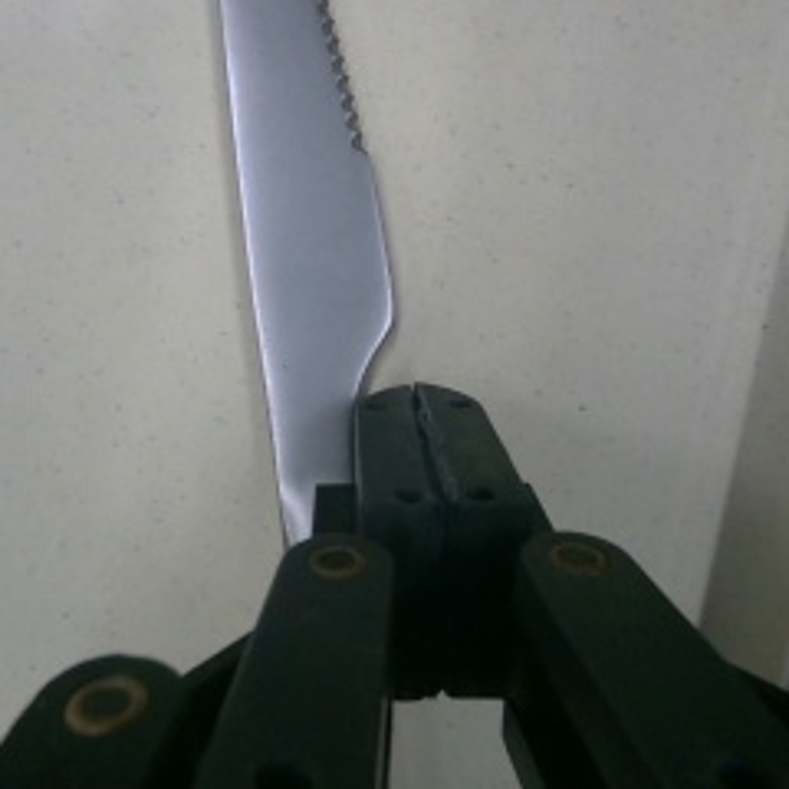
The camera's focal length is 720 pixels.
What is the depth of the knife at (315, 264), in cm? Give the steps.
Real size ~ 2.1 cm
Edge pixels: (252, 273), (386, 255)
Size in the image = sqrt((386 - 252)**2 + (273 - 255)**2) = 135 px
Depth = focal length * real size / size in the image = 720 * 2.1 / 135 = 11.2 cm
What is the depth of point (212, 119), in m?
0.113
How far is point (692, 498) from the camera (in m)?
0.115
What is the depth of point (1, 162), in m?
0.111
